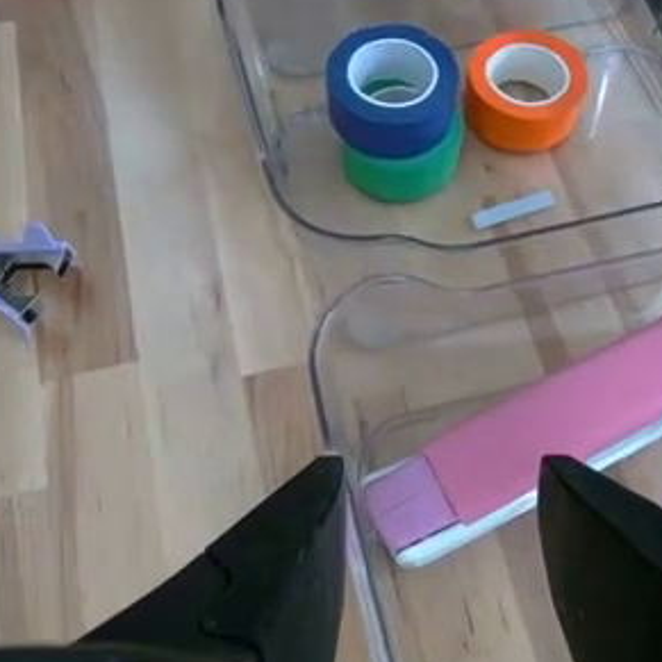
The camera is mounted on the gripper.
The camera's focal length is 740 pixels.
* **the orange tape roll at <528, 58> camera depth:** 39 cm
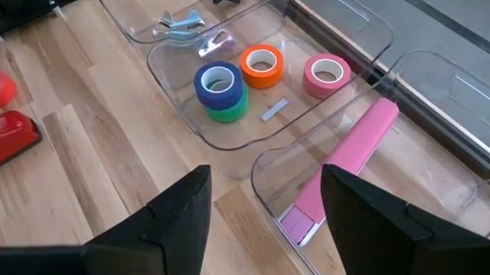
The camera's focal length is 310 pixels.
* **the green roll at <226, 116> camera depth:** 41 cm
